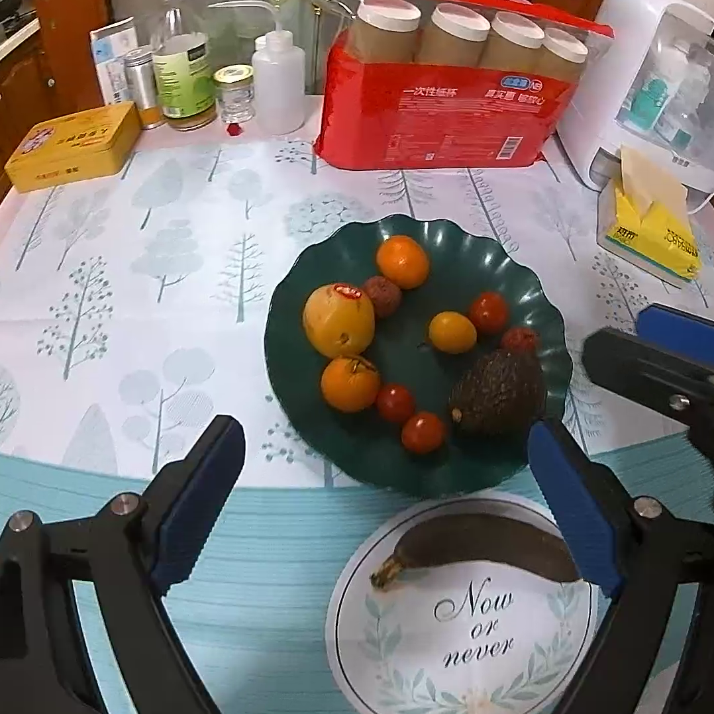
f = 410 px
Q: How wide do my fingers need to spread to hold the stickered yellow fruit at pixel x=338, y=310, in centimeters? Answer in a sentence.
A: The real width of the stickered yellow fruit at pixel x=338, y=310 is roughly 5.0 cm.
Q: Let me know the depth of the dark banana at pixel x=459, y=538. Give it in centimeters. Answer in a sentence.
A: The distance between the lens and the dark banana at pixel x=459, y=538 is 22.6 cm.
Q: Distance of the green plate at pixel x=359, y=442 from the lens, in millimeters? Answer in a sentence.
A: The green plate at pixel x=359, y=442 lies at roughly 269 mm from the camera.
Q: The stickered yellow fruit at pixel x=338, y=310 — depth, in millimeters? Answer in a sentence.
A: The stickered yellow fruit at pixel x=338, y=310 has a depth from the camera of 274 mm.
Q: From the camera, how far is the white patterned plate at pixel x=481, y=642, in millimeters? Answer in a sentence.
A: Measured from the camera, the white patterned plate at pixel x=481, y=642 is 209 mm away.
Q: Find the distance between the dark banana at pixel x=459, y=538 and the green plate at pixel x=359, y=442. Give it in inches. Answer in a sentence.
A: distance from the dark banana at pixel x=459, y=538 to the green plate at pixel x=359, y=442 is roughly 3.7 in
